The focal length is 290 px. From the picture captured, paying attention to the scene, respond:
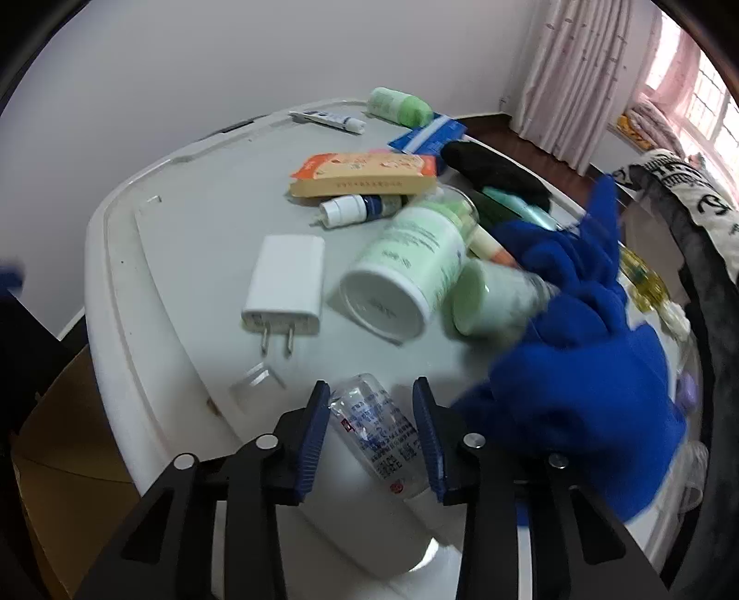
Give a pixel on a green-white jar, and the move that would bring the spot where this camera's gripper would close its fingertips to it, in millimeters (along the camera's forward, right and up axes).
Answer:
[406,273], offset (-13, 13, 56)

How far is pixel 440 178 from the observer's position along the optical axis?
0.800 feet

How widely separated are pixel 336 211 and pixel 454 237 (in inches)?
3.52

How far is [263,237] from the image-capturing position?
18.0 cm

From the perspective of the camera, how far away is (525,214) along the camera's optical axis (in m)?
0.195

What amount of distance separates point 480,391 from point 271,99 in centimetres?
73.1

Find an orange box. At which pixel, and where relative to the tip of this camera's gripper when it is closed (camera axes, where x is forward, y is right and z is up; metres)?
[365,176], offset (0.052, -0.006, 0.138)

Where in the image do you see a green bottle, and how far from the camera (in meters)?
[399, 106], 0.281 meters

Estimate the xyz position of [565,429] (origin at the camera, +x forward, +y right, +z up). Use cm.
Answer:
(6.3, 5.5, -3.1)

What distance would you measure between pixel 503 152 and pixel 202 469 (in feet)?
5.473

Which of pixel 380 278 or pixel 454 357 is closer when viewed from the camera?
pixel 380 278

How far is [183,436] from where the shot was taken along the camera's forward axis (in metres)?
0.108

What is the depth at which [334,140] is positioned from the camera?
269 mm

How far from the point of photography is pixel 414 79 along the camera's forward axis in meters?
0.747

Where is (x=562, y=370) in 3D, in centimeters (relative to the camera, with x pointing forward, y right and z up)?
(6.7, 5.4, -1.4)

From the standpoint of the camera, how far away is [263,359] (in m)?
0.136

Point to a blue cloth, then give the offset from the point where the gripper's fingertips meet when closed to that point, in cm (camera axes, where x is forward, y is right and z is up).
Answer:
(577, 323), offset (-3.7, 8.1, 3.5)

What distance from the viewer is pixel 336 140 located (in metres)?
0.269

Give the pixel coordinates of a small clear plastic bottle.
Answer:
(376, 427)

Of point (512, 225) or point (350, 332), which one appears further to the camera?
point (512, 225)

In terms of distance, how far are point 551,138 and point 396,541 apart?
6.577 feet

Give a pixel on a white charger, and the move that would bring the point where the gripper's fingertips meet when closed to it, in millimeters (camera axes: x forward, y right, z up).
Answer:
(286, 286), offset (3, -42, 53)

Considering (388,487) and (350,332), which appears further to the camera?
(350,332)
